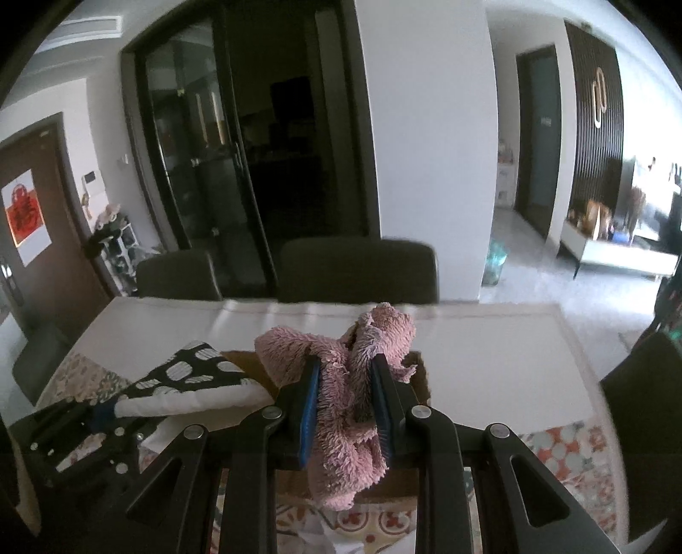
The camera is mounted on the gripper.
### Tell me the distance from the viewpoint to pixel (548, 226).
Its depth is about 2.078 m.

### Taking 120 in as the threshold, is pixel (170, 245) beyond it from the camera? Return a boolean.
False

